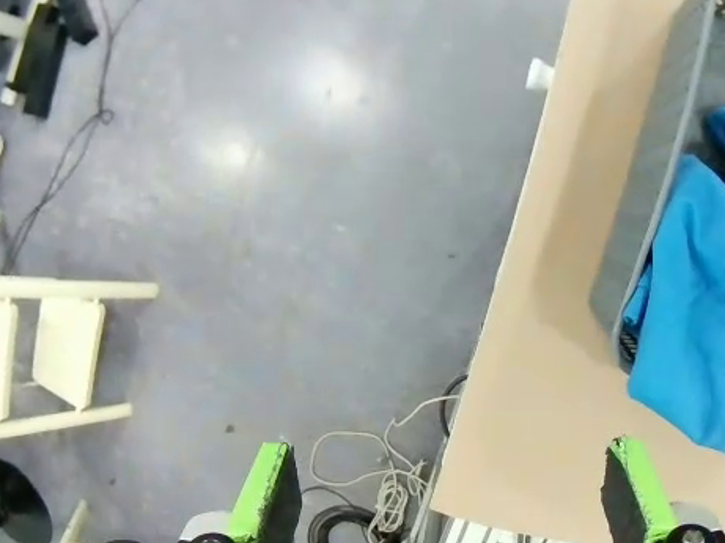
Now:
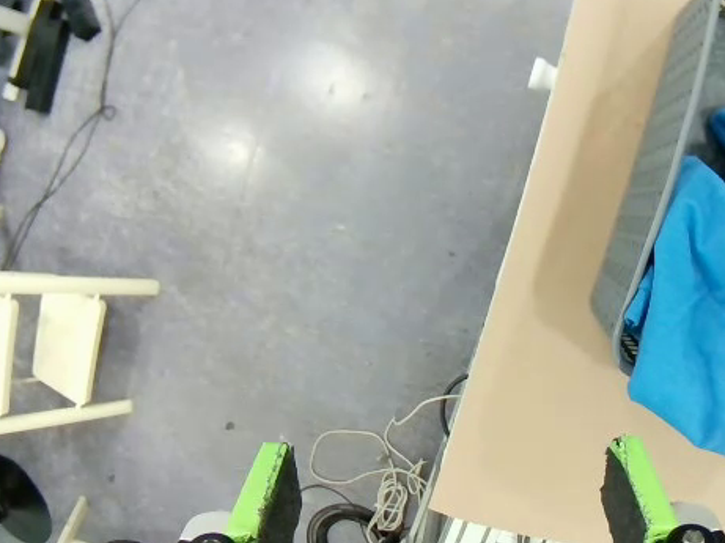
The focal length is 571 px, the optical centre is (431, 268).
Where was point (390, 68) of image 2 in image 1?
[388, 70]
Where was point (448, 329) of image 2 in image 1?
[448, 330]
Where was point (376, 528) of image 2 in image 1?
[377, 529]
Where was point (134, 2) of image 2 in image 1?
[131, 6]
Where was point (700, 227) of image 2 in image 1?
[698, 225]
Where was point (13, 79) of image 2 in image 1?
[10, 84]
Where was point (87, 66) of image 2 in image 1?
[84, 70]
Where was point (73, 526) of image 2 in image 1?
[73, 530]
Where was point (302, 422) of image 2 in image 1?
[303, 424]
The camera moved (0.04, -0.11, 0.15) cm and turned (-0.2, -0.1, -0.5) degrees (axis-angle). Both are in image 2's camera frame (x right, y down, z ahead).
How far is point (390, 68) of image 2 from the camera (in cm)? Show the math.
Same point in image 1: (388, 70)
Lens distortion: too large to triangulate
Estimated depth ≈ 128.0 cm
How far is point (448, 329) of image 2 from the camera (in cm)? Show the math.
Same point in image 1: (448, 330)
Lens distortion: small
With the camera's turn undone = (448, 330) rotated by (0.2, 0.1, 0.5) degrees = (448, 328)
Parallax in y = 328 - 329 = -1 px, too small to triangulate
Estimated depth ≈ 134.1 cm
